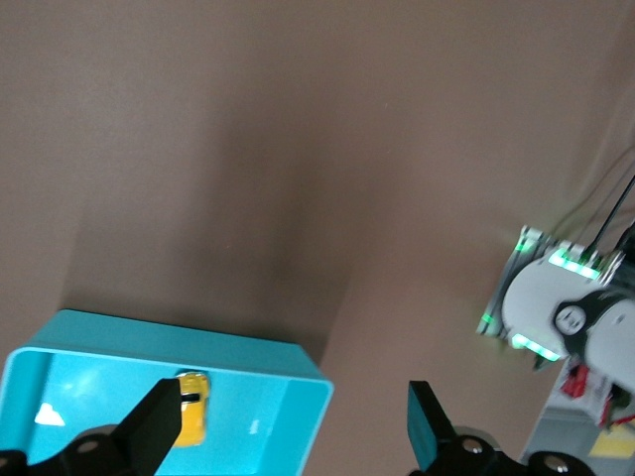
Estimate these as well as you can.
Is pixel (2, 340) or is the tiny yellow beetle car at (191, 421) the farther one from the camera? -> tiny yellow beetle car at (191, 421)
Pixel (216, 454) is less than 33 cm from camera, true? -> no
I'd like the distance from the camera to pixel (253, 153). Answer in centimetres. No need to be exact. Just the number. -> 45
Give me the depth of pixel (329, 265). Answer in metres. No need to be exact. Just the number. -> 0.53
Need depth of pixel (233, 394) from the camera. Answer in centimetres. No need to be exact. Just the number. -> 53
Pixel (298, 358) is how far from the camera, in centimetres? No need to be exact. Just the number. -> 49
